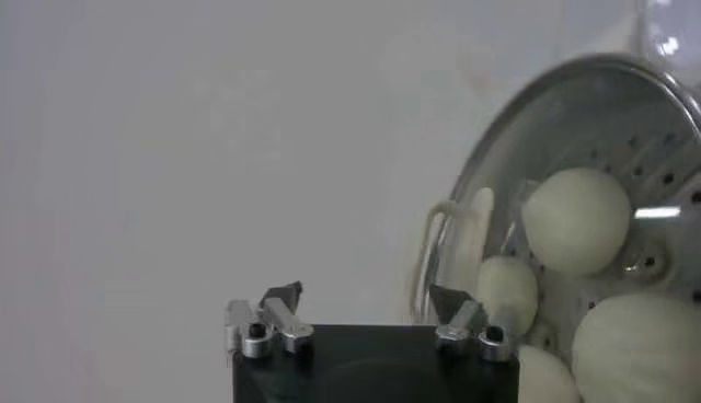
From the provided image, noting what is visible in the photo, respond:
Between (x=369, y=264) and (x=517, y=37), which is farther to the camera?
(x=517, y=37)

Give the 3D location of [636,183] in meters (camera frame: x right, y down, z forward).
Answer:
(0.205, -0.014, 0.256)

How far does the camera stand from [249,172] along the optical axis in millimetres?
577

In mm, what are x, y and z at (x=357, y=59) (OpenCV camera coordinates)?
(9, -243, 611)

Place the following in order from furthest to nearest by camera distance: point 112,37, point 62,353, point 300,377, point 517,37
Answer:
1. point 517,37
2. point 112,37
3. point 62,353
4. point 300,377

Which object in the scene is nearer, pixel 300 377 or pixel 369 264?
pixel 300 377

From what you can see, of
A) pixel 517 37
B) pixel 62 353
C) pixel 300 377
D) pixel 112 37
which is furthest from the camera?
pixel 517 37

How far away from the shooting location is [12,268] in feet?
1.712

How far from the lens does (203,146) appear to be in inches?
22.56

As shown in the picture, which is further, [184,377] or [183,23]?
[183,23]

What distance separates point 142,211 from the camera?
21.76 inches

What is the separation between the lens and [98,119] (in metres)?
0.558

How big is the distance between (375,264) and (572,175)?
0.358 meters

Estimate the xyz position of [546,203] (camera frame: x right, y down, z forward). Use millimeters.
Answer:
(145, 0, 268)

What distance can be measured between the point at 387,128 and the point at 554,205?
37.7 cm

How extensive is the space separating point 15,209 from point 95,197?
0.110 metres

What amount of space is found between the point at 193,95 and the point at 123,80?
0.362 feet

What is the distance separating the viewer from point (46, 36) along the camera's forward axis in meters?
0.557

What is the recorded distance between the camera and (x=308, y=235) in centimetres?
57.2

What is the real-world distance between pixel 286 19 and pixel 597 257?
1.867 ft

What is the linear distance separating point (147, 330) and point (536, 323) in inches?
20.46

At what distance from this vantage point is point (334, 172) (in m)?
0.588

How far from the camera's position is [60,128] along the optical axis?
0.551 metres
